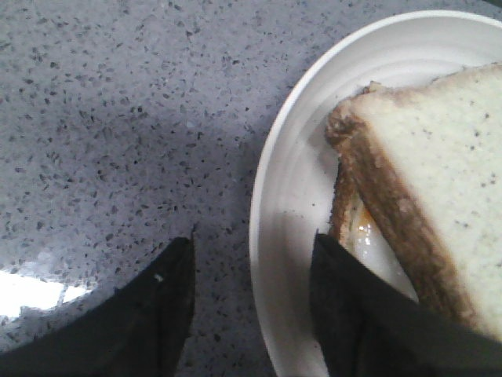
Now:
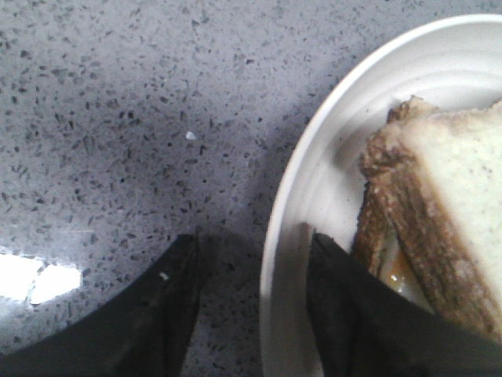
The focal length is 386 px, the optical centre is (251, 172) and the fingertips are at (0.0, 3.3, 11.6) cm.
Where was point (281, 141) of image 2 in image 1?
[266, 126]
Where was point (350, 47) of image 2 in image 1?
[320, 46]
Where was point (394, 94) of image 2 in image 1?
[359, 82]
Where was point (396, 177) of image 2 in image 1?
[353, 141]
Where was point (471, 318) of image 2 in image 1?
[416, 246]
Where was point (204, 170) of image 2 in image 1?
[202, 151]
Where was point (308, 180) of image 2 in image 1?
[289, 155]
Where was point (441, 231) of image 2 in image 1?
[387, 178]
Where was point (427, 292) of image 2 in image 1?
[383, 231]
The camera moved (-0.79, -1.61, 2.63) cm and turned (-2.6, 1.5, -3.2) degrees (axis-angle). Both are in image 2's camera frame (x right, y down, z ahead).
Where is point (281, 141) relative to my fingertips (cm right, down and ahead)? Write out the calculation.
Same point in image 1: (266, 126)
Lens distortion: small
Without the rotation = (266, 126) rotated by (2.6, -1.5, 3.2) degrees = (259, 109)
Parallax in y = 109 − 141 = -32 px
Pixels from centre = 109 − 172 = -63 px
Depth = (focal length × move down − pixels from centre × move ahead) / parallax = (386 × (-1.61) − (-63) × 2.63) / (-32) = (-621.46 − (-165.69)) / (-32) = -455.77 / (-32) = 14.2 cm
Right of the camera = (x − centre x) × depth / focal length = (281 − 251) × 14.2 / 386 = 1.1 cm
Down from the camera = (y − centre y) × depth / focal length = (141 − 172) × 14.2 / 386 = -1.1 cm
Offset = (right, down, depth) − fingertips = (1.1, -1.1, 14.2) − (0.0, 3.3, 11.6) = (1.1, -4.4, 2.6) cm
Between the fingers? no
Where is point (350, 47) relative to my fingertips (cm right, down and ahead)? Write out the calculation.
Same point in image 1: (320, 46)
Lens distortion: small
Without the rotation = (320, 46) rotated by (2.6, -1.5, 3.2) degrees = (318, 31)
Parallax in x = 318 − 350 = -32 px
Pixels from centre = 318 − 251 = 67 px
Depth = (focal length × move right − pixels from centre × move ahead) / parallax = (386 × (-0.79) − 67 × 2.63) / (-32) = (-304.94 − 176.21) / (-32) = -481.15 / (-32) = 15.0 cm
Right of the camera = (x − centre x) × depth / focal length = (350 − 251) × 15.0 / 386 = 3.8 cm
Down from the camera = (y − centre y) × depth / focal length = (47 − 172) × 15.0 / 386 = -4.9 cm
Offset = (right, down, depth) − fingertips = (3.8, -4.9, 15.0) − (0.0, 3.3, 11.6) = (3.8, -8.2, 3.4) cm
Between the fingers? no
